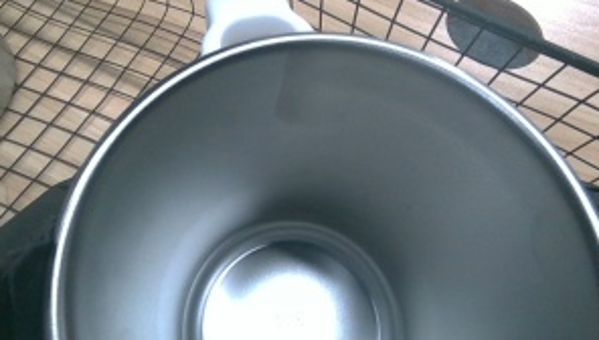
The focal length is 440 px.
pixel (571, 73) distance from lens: 222 mm
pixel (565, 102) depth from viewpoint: 214 mm
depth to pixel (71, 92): 194 mm
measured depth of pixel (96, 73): 199 mm
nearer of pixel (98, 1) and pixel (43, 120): Pixel (43, 120)
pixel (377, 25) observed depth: 225 mm
